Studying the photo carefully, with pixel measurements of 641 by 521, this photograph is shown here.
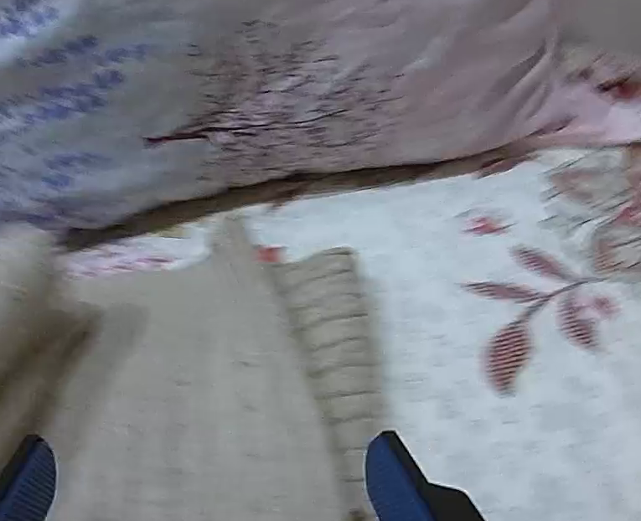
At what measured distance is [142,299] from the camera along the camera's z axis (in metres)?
0.231

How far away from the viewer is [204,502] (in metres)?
0.148

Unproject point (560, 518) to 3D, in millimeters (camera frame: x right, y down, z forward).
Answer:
(87, 83, 147)

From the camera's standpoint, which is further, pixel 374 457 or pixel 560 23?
pixel 560 23

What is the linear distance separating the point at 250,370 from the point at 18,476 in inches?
4.39

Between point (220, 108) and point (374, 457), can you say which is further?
point (220, 108)

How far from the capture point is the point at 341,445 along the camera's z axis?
0.161m

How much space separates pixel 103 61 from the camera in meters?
0.234

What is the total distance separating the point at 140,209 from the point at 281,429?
18.2cm

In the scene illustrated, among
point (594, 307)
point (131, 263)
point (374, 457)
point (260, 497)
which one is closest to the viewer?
point (374, 457)

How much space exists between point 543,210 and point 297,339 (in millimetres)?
162

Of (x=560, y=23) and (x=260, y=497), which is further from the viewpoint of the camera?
(x=560, y=23)

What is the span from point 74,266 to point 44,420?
4.96 inches

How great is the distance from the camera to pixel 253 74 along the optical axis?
252 millimetres

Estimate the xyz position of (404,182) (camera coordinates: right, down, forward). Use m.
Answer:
(0.050, -0.046, 0.298)

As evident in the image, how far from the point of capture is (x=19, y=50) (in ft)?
0.733

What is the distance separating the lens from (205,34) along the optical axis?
0.767 ft

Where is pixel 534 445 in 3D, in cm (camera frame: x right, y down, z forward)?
(8.2, 6.4, 17.0)

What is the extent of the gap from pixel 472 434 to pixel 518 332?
54mm

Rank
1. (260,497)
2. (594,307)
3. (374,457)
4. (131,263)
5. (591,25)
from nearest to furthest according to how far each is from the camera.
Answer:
(374,457) < (260,497) < (594,307) < (131,263) < (591,25)

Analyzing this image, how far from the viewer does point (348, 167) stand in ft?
0.975

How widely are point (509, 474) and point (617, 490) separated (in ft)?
0.145

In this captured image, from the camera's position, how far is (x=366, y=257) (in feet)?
0.843
